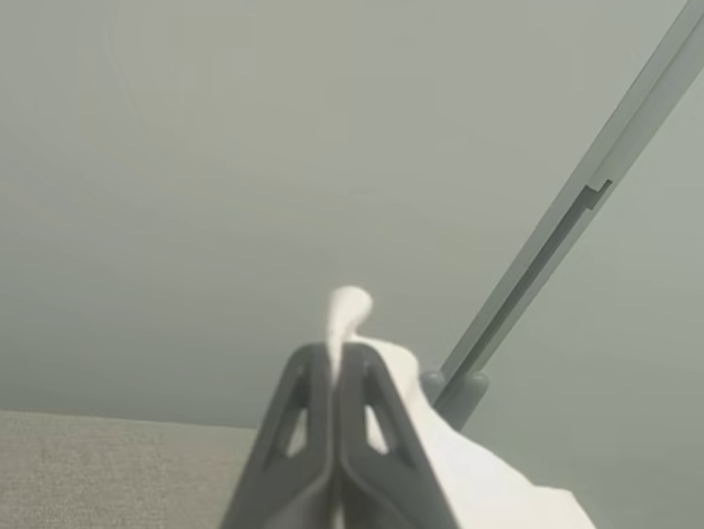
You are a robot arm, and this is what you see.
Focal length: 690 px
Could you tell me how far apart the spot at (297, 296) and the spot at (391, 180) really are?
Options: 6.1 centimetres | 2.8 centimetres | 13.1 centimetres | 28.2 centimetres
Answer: 13.1 centimetres
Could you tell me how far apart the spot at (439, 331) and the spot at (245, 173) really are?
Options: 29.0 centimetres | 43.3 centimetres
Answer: 29.0 centimetres
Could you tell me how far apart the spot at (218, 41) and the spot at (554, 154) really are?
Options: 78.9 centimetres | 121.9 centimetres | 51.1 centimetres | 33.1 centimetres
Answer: 33.1 centimetres
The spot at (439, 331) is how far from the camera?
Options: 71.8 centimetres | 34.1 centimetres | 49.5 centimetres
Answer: 71.8 centimetres
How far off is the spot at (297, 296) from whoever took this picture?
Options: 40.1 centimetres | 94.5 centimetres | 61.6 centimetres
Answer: 61.6 centimetres
